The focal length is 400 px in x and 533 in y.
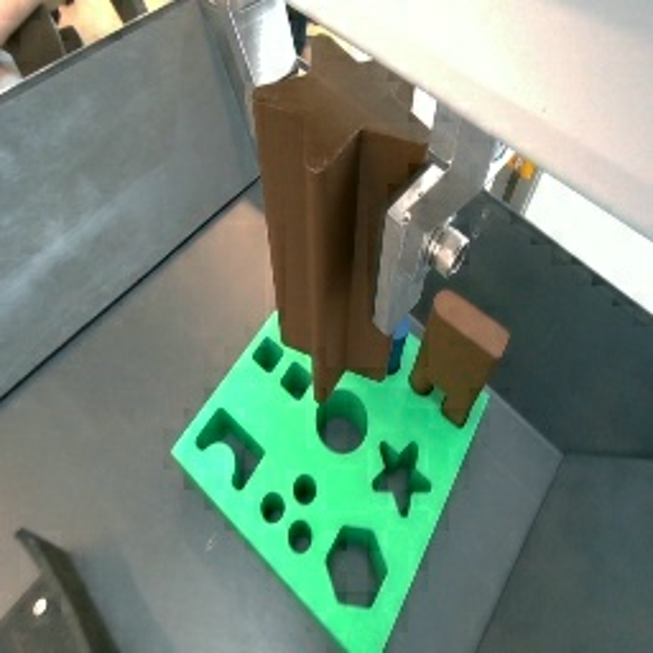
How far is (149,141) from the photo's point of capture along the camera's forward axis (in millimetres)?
533

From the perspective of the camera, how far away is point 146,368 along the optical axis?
475 mm

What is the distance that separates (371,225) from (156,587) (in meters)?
0.367

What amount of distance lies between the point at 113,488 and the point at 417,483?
12.33 inches

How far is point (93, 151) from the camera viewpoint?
49.8 centimetres

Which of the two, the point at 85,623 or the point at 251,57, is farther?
the point at 85,623

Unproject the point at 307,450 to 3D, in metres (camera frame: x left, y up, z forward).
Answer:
(0.011, -0.090, 0.384)

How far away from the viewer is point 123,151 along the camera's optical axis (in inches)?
20.31

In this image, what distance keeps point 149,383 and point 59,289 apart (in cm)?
14.3

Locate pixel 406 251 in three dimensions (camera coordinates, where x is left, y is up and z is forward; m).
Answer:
(-0.024, 0.015, 0.109)

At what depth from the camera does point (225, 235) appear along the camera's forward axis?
56.7 cm

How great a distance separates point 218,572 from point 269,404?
13.0 centimetres

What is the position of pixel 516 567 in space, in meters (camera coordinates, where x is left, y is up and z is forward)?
(-0.192, -0.176, 0.383)

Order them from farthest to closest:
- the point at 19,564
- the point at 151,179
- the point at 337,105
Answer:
the point at 151,179
the point at 19,564
the point at 337,105

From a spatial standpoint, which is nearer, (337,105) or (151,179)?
(337,105)

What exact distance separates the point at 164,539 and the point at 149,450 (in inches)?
3.01

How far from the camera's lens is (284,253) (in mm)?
146

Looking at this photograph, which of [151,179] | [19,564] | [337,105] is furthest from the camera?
[151,179]

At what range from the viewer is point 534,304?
39.9 centimetres

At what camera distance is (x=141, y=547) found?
1.284 feet

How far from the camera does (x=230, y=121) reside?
59.1 cm

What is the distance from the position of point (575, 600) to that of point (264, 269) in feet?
1.404

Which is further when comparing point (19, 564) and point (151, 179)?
point (151, 179)
